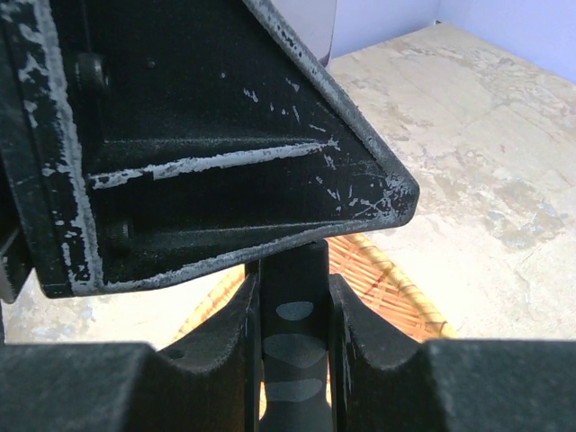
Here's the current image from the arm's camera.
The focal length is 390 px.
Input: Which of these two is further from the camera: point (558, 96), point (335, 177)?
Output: point (558, 96)
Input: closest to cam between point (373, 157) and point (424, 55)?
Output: point (373, 157)
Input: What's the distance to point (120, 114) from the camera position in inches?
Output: 3
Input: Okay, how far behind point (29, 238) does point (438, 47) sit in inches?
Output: 21
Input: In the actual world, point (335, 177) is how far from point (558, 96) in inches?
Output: 21
